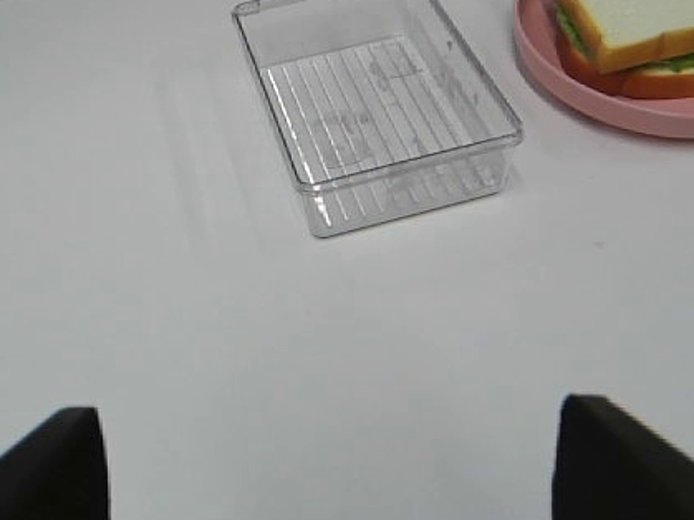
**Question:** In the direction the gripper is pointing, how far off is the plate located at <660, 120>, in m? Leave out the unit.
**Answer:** 0.386

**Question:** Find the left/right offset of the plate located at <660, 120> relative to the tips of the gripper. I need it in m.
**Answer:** right 0.208

